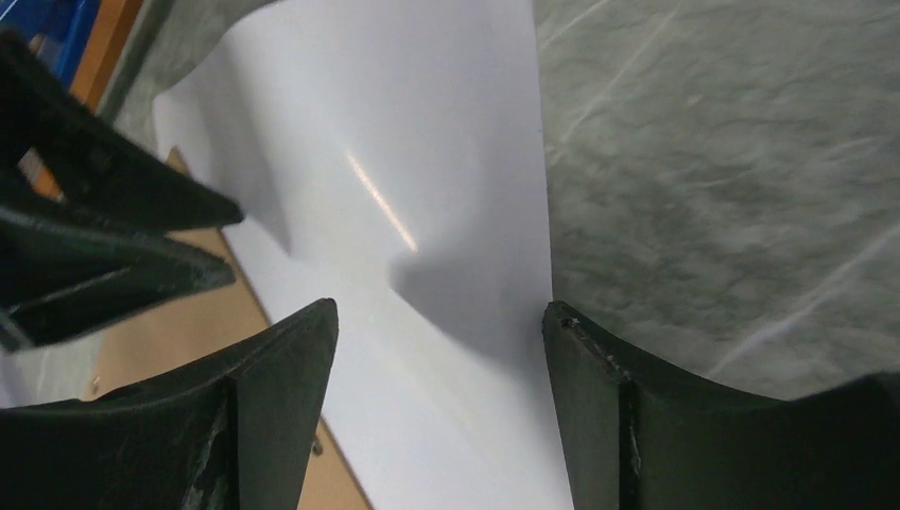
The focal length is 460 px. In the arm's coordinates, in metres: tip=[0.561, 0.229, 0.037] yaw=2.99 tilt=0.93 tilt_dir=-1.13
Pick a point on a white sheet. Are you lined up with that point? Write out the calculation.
White sheet: pixel (351, 116)
Where the gripper would land if lowered vertically: (483, 296)
Gap right in the picture: about -0.066 m
Gap up in the picture: about 0.070 m
Picture right, in the arm's axes = (cos(yaw), sin(yaw)) = (cos(2.99), sin(2.99)) = (-0.989, 0.151)
Picture up, in the arm's axes = (-sin(yaw), cos(yaw)) = (-0.151, -0.989)
Move = gap right * picture right + gap up * picture up = -0.066 * (-0.989, 0.151) + 0.070 * (-0.151, -0.989) = (0.055, -0.079) m
New position = tip + move = (0.561, 0.229) + (0.055, -0.079) = (0.616, 0.150) m
Distance to move = sqrt(0.055^2 + (-0.079)^2) = 0.096 m
Lined up (within 0.02 m)? 0.096 >= 0.02, so no
